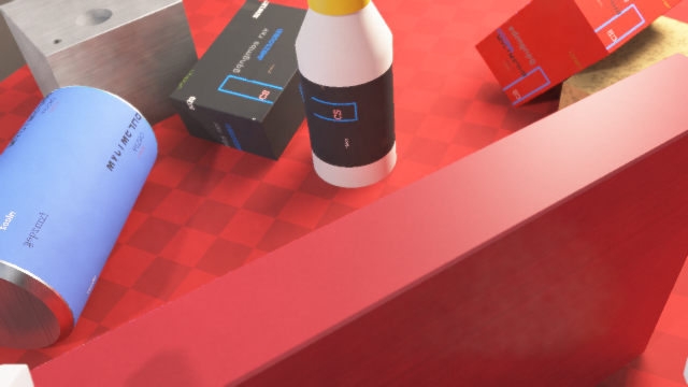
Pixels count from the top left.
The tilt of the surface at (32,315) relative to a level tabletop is 90 deg.
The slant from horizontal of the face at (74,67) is 90 deg.
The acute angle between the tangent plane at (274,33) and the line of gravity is 78 deg.
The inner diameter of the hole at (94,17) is 2.1 cm.
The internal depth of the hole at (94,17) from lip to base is 0.5 cm.
